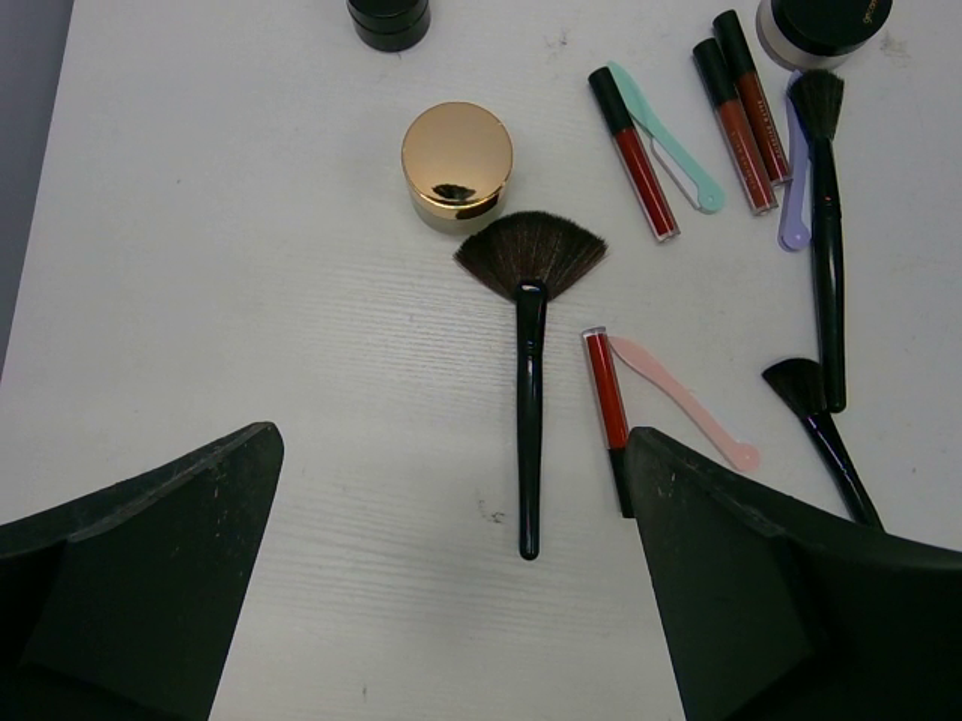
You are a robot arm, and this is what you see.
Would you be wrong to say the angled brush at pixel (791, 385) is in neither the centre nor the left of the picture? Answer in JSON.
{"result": "no"}
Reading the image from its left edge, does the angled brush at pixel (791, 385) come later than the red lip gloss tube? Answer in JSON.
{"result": "yes"}
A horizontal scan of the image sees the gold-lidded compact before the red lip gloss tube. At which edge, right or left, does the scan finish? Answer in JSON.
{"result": "right"}
